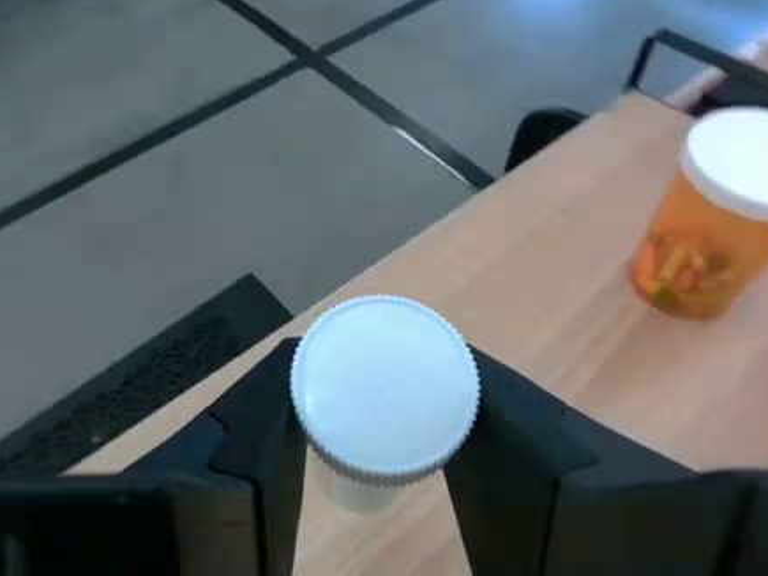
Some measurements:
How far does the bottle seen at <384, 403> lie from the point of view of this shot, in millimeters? 69
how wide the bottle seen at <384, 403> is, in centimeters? 2.3
